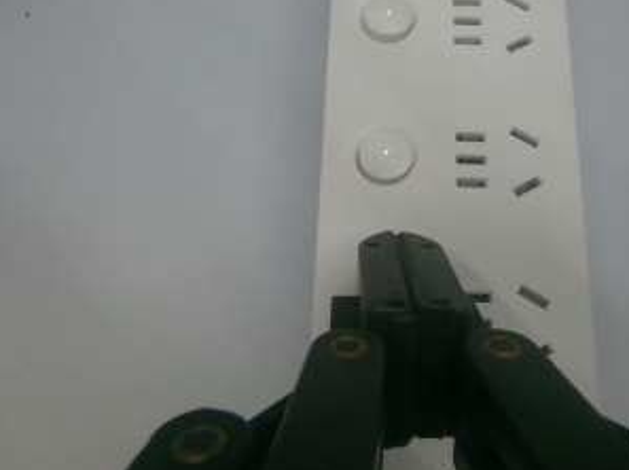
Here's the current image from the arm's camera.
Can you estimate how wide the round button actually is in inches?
0.6 inches
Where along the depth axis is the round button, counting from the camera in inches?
4.9 inches
